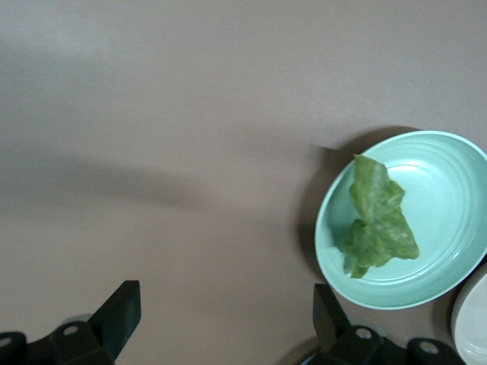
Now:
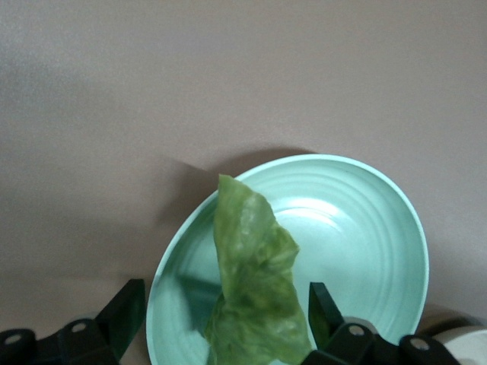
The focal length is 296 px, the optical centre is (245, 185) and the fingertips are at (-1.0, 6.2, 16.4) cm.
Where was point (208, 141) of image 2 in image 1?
[338, 131]
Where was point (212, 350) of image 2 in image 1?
[351, 256]
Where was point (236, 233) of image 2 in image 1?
[370, 186]
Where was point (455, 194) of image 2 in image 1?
out of view
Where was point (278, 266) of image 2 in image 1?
[392, 203]
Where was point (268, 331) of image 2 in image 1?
[392, 238]
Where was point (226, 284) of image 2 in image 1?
[366, 214]
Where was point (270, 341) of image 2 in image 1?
[393, 244]
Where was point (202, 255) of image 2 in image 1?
[338, 201]
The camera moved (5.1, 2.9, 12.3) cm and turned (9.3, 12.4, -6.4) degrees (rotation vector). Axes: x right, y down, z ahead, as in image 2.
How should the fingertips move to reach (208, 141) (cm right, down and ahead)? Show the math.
Same point in image 1: (338, 131)
Lens distortion: small
With the camera's turn undone = (338, 131) rotated by (-9.3, -12.4, 6.4) degrees = (273, 188)
Disparity in x = 273 - 208 = 65 px
Pixels from centre = 273 - 245 = 28 px
Depth = (focal length * move right - pixels from centre * move ahead) / disparity = (296 * 5.1 - 28 * 12.3) / 65 = (1509.6 - 344.4) / 65 = 1165.2 / 65 = 17.9 cm
Right of the camera = (x - centre x) * depth / focal length = (208 - 245) * 17.9 / 296 = -2.2 cm
Down from the camera = (y - centre y) * depth / focal length = (141 - 185) * 17.9 / 296 = -2.7 cm
Offset = (right, down, depth) - fingertips = (-2.2, -2.7, 17.9) - (-1.0, 6.2, 16.4) = (-1.2, -8.9, 1.5) cm
Would closing now pinch that exact spot? no
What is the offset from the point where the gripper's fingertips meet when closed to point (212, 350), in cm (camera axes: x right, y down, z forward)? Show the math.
Same point in image 1: (351, 256)
Lens distortion: small
With the camera's turn undone = (351, 256) rotated by (-9.3, -12.4, 6.4) degrees = (276, 313)
Disparity in x = 276 - 212 = 64 px
Pixels from centre = 276 - 245 = 31 px
Depth = (focal length * move right - pixels from centre * move ahead) / disparity = (296 * 5.1 - 31 * 12.3) / 64 = (1509.6 - 381.3) / 64 = 1128.3 / 64 = 17.6 cm
Right of the camera = (x - centre x) * depth / focal length = (212 - 245) * 17.6 / 296 = -2.0 cm
Down from the camera = (y - centre y) * depth / focal length = (350 - 185) * 17.6 / 296 = 9.8 cm
Offset = (right, down, depth) - fingertips = (-2.0, 9.8, 17.6) - (-1.0, 6.2, 16.4) = (-1.0, 3.6, 1.2) cm
Would closing now pinch that exact spot? no
